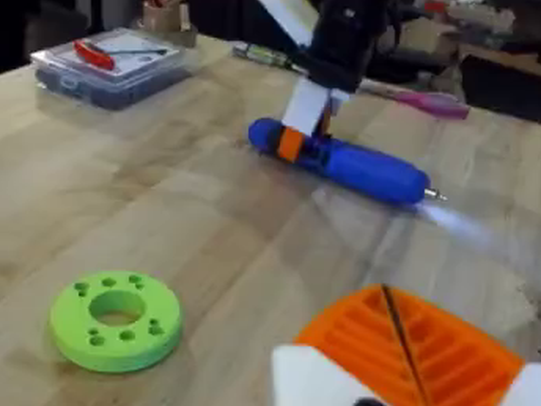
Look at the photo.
Prompt: how wide would u say the lime-green disc is
Round it.
Response: About 9 centimetres.

